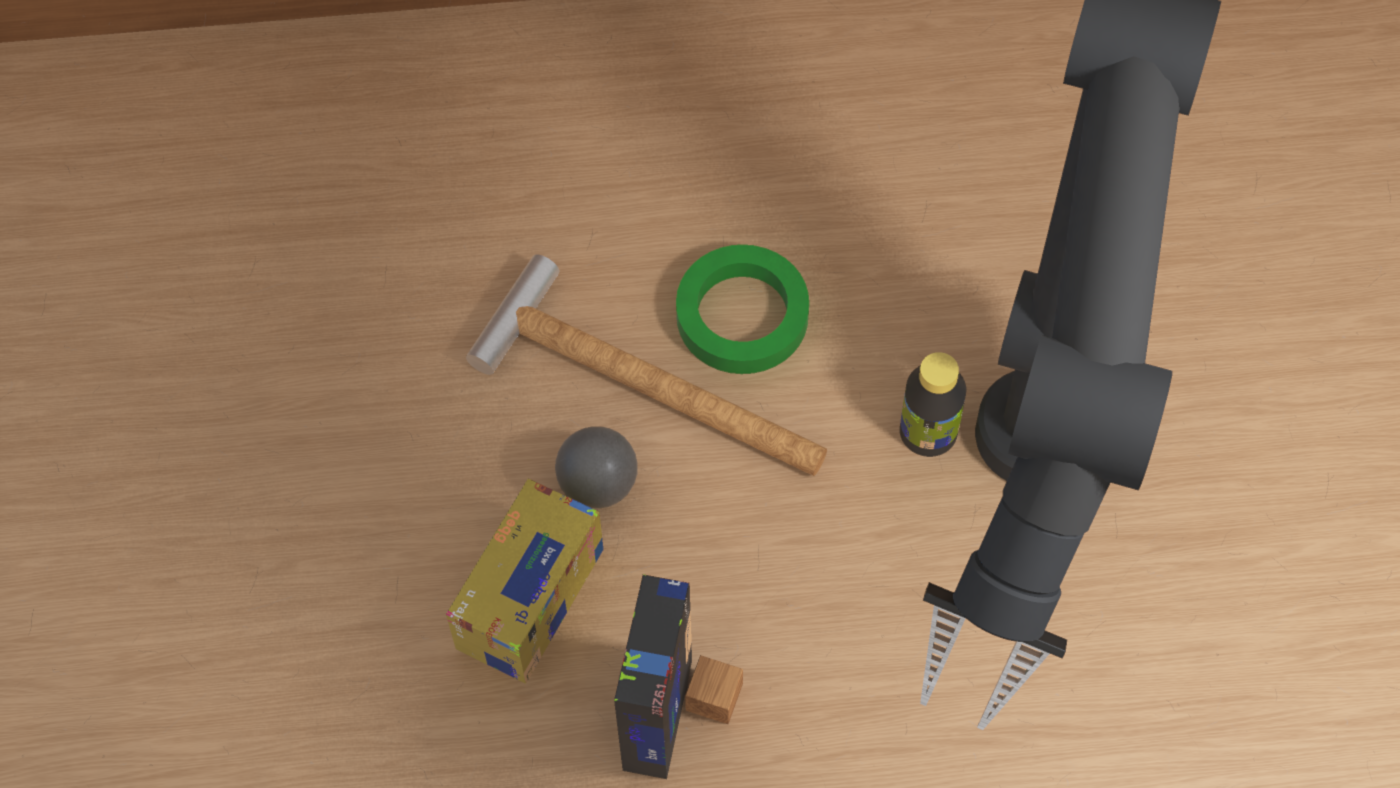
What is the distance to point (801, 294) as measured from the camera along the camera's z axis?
196.7cm

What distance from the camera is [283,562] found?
6.186 ft

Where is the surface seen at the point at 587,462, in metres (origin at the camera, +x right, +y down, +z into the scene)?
(-0.089, 0.054, 1.852)

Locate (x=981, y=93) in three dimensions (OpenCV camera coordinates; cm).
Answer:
(25.2, -26.9, 208.7)

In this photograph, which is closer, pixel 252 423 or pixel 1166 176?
pixel 1166 176

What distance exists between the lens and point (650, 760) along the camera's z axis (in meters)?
1.766

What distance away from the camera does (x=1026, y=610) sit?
1429 mm

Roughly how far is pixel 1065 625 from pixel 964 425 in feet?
0.627

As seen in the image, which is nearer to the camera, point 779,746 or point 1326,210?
point 779,746

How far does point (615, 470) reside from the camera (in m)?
1.856

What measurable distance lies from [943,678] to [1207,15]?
620 millimetres

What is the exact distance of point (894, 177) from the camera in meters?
2.048

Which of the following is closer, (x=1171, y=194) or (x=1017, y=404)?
(x=1017, y=404)

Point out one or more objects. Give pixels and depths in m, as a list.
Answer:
- ball (596,467): 1.852 m

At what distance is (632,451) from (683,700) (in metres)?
0.204

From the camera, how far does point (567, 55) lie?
2109 millimetres

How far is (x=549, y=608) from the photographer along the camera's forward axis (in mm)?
1804

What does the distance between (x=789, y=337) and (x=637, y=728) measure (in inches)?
15.69
